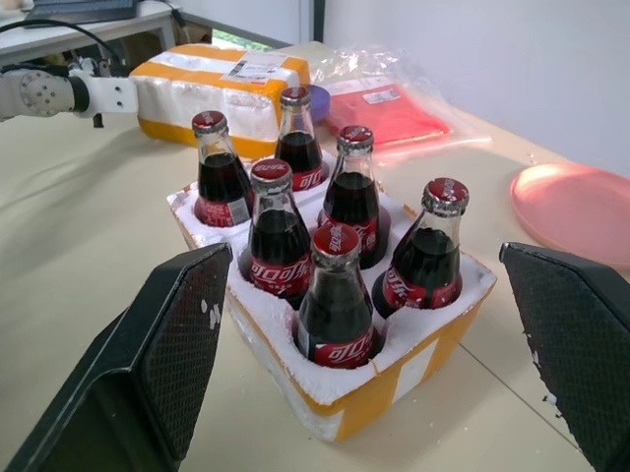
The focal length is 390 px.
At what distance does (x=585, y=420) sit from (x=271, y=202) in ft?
0.711

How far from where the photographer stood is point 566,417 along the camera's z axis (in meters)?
0.076

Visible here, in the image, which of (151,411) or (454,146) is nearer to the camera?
(151,411)

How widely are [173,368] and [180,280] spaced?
16 millimetres

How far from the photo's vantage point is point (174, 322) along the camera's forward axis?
0.068 meters

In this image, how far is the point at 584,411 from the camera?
7.1 centimetres

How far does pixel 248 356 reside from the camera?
0.333m

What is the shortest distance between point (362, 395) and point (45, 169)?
1.838 feet

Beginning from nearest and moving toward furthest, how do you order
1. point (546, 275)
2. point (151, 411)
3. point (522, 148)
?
point (151, 411) < point (546, 275) < point (522, 148)

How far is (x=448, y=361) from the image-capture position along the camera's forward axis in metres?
0.320

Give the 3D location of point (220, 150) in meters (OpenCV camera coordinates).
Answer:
(-0.074, -0.070, 0.321)

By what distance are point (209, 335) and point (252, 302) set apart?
193 millimetres

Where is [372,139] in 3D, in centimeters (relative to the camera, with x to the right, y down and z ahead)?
(4.6, -7.2, 28.8)

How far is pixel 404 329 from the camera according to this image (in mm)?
255

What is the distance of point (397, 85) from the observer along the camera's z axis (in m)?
0.681

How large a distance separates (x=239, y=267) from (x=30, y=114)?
14.29 inches

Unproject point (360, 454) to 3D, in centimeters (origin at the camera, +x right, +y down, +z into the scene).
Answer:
(3.5, 15.5, 27.3)

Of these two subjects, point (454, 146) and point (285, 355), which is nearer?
point (285, 355)

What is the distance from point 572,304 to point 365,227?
0.237 m

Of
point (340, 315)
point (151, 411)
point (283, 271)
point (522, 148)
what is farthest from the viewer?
point (522, 148)

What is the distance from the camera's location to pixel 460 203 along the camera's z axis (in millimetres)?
232

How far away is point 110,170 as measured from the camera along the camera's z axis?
55.6cm

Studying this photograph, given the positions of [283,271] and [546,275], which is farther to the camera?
[283,271]
